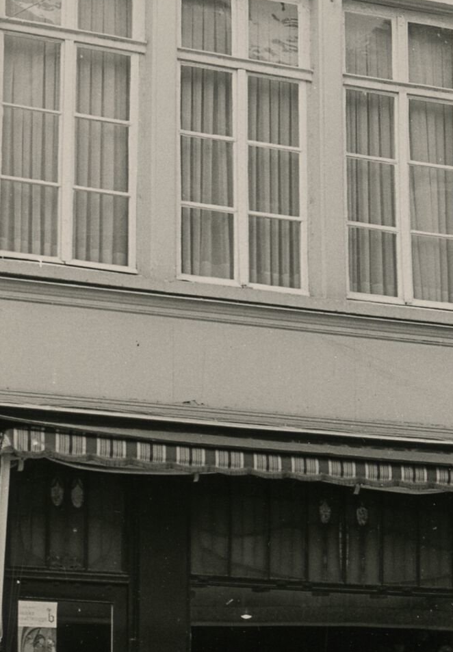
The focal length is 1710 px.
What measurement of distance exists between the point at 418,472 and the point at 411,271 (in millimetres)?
1995

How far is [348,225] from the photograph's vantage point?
47.2ft

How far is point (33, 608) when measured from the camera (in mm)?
12545

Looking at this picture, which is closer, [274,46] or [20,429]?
[20,429]

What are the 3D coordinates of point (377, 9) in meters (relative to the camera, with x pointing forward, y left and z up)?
(14.89, -1.29, 2.71)

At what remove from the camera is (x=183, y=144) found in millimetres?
13942

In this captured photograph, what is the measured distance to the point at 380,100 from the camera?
1477 centimetres

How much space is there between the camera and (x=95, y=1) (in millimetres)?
13870

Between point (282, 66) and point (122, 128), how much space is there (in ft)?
5.04

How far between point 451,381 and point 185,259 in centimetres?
245

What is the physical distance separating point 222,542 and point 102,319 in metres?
1.97

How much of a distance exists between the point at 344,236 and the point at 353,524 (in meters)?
2.39

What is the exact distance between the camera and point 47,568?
496 inches

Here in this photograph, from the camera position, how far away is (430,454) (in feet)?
44.2

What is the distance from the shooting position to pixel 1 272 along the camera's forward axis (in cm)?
1278

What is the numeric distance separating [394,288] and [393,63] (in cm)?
196

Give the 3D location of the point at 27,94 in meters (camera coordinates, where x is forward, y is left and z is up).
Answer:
(13.48, 1.57, 1.82)

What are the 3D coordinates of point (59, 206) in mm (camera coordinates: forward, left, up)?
(13309, 1296, 931)

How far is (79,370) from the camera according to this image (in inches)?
505
